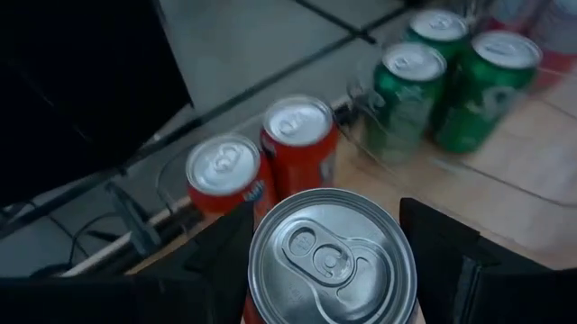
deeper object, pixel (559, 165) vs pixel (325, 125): Pixel (559, 165)
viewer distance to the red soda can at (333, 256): 0.08 metres
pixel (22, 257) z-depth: 1.23 metres
